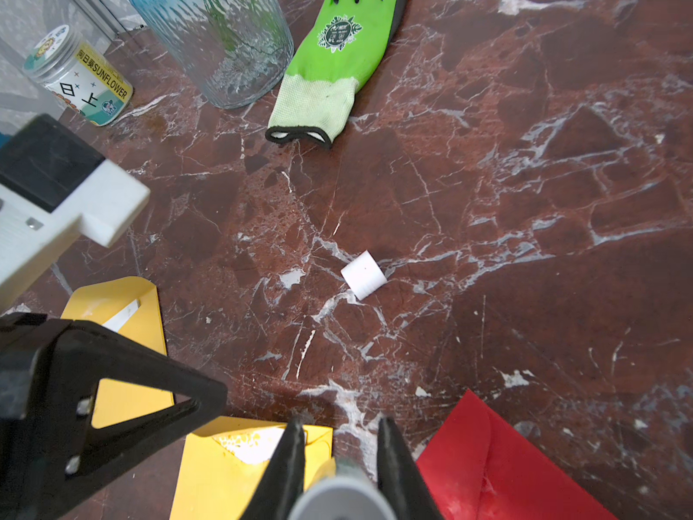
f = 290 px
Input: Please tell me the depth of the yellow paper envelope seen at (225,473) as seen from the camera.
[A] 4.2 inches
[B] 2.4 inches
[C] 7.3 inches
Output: [C]
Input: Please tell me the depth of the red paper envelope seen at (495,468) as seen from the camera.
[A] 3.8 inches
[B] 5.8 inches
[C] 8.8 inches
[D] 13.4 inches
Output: [B]
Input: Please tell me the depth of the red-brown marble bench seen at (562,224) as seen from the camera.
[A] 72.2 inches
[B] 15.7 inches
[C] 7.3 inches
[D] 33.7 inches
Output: [C]
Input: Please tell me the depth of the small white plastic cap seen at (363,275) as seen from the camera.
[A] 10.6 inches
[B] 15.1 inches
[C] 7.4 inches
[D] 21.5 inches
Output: [C]
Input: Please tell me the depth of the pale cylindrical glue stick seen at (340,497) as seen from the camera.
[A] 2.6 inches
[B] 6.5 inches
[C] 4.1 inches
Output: [A]
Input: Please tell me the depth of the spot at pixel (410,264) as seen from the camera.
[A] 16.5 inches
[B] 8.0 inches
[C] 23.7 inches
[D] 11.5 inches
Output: [B]
